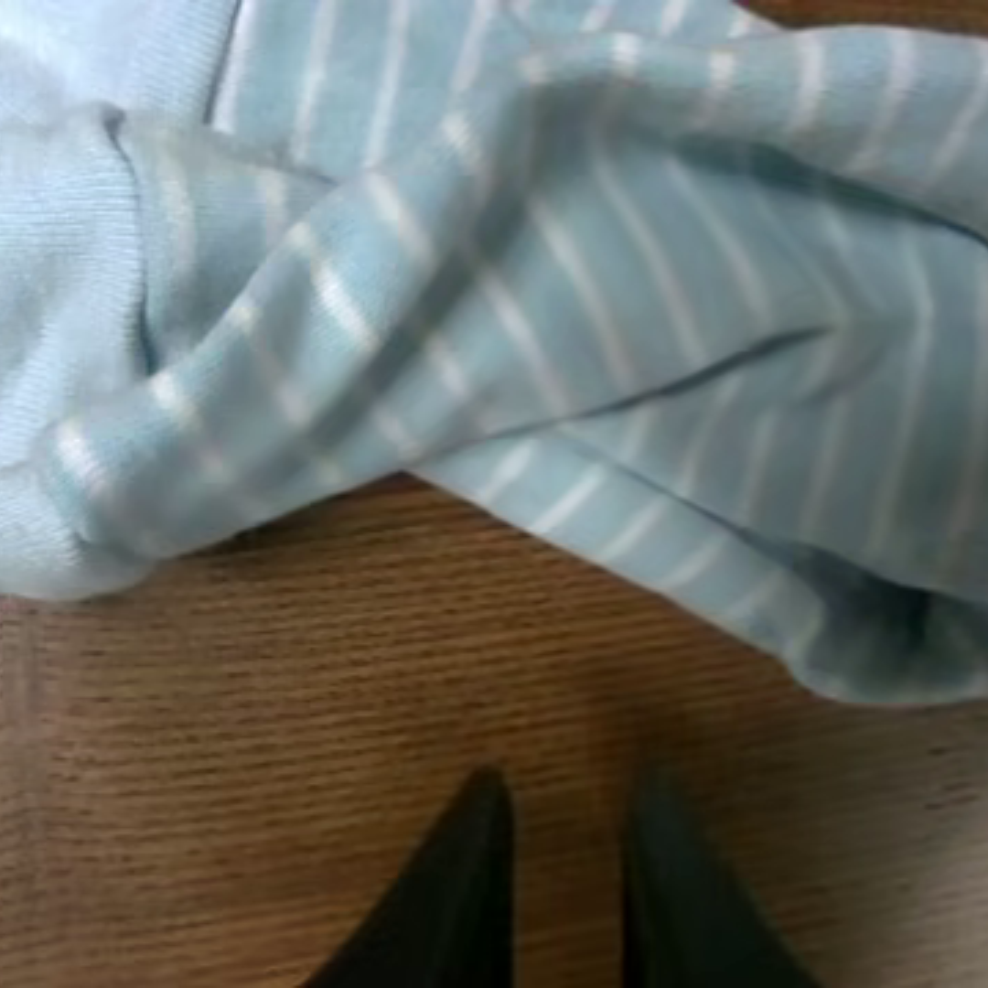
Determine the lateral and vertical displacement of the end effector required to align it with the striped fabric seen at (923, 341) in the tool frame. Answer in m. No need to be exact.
Right by 0.05 m / up by 0.04 m
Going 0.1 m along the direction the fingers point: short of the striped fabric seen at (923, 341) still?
Nope
